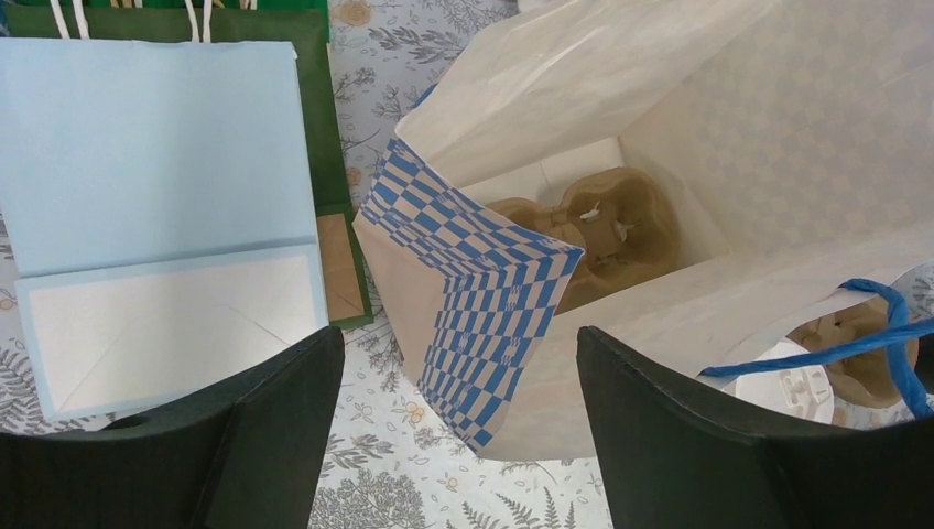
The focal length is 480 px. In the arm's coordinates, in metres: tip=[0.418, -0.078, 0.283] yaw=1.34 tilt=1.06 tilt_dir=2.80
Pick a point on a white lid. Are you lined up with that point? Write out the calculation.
White lid: at (792, 391)
Going straight down, the gripper lands at: (409, 345)
Error right in the picture ≈ 0.271 m
Error up in the picture ≈ -0.034 m
Picture right, in the arm's axes = (cos(yaw), sin(yaw)) = (cos(1.34), sin(1.34)) = (0.229, 0.973)
Picture up, in the arm's axes = (-sin(yaw), cos(yaw)) = (-0.973, 0.229)
Move = error right × picture right + error up × picture up = 0.271 × (0.229, 0.973) + (-0.034) × (-0.973, 0.229) = (0.095, 0.256) m
New position = tip + move = (0.418, -0.078) + (0.095, 0.256) = (0.513, 0.178) m
Distance to move = √(0.095² + 0.256²) = 0.273 m
Lined up (within 0.02 m)? 0.273 ≥ 0.02, so no
